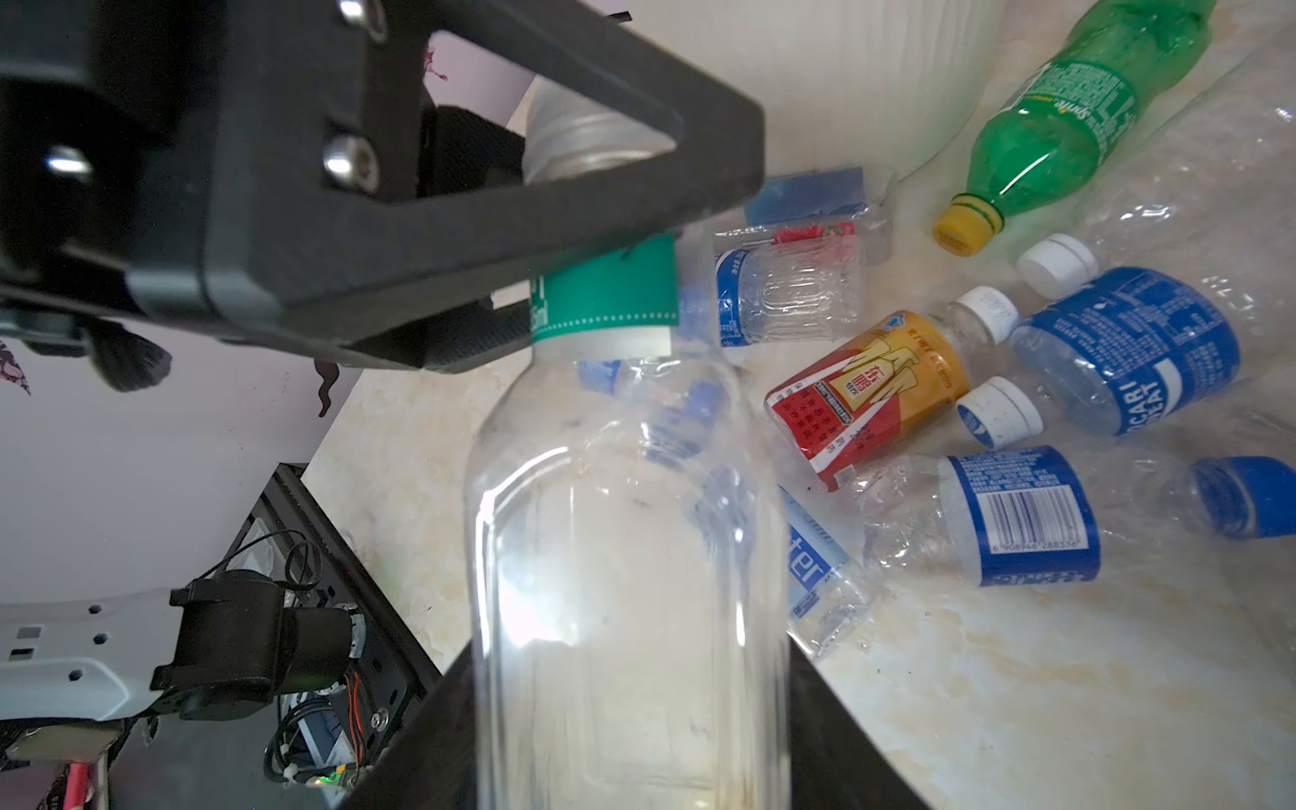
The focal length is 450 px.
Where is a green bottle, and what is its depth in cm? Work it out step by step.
Pixel: (1136, 43)
Edge pixels: (1030, 78), (1110, 152)
Span in the image = √((1110 - 1030)² + (152 - 78)²) = 109 px
Real span ≈ 5.7 cm
Depth = focal length × real span / span in the image = 450 × 5.7 / 109 = 23.5 cm
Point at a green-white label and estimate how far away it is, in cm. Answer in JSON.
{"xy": [1082, 88], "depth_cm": 24.2}
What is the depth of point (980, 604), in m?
0.232
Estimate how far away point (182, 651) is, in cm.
29.9
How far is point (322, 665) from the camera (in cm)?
36.9
